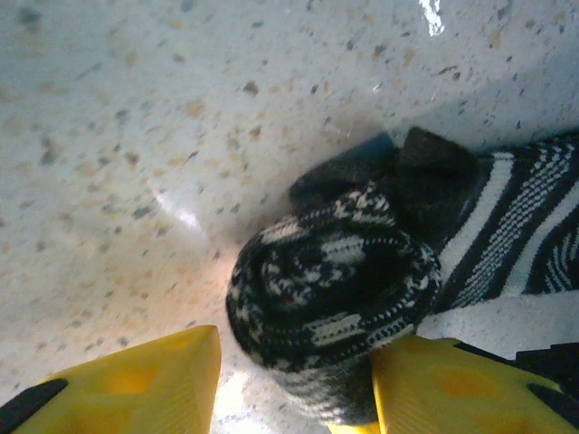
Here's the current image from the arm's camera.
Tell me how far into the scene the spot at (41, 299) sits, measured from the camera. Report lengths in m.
0.080 m
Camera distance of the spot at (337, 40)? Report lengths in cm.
6.9 cm
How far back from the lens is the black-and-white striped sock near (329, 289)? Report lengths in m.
0.079 m
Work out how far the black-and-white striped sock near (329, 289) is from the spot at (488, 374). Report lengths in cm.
3.4 cm
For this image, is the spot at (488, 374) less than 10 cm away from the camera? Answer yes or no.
yes
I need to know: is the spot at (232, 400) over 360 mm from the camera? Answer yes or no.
no
